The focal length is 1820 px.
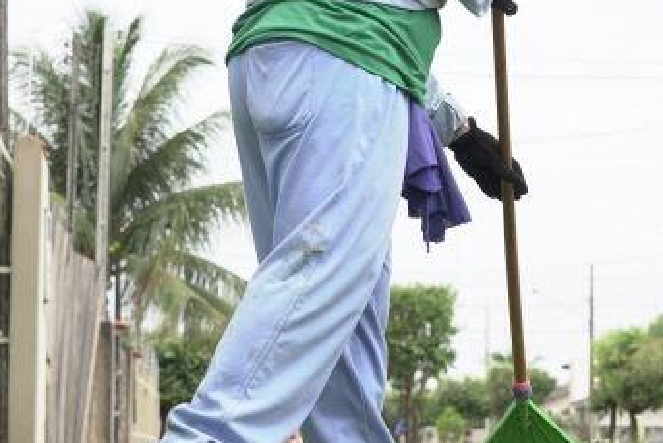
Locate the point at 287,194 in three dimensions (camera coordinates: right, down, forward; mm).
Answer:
(-109, -67, 4483)

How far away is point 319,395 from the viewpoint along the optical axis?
4.61 m

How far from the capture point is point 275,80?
4.55 metres

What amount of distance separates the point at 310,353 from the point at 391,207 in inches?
18.3

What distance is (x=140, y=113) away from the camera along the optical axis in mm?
28208

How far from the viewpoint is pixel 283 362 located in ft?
14.0

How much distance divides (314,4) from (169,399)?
46362 mm

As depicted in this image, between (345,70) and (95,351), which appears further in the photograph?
(95,351)

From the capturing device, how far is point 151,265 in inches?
1072

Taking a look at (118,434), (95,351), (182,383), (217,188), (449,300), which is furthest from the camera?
(449,300)

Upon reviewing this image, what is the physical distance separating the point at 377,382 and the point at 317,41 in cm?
95

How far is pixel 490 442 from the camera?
5.18 meters

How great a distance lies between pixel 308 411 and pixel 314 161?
0.60m

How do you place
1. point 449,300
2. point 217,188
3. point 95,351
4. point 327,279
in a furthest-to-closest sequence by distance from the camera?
point 449,300, point 217,188, point 95,351, point 327,279

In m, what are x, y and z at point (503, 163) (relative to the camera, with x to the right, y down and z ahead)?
(0.50, -0.17, 5.34)

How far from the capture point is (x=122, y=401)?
77.5 feet

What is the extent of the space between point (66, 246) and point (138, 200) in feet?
37.5

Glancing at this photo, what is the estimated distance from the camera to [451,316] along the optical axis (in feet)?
240

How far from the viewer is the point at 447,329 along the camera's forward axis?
7259 cm

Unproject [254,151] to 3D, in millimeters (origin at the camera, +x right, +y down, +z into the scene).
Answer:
(-205, -185, 4834)

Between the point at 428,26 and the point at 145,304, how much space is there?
75.3 feet

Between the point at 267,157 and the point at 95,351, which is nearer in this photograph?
the point at 267,157

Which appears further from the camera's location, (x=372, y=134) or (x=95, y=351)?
(x=95, y=351)
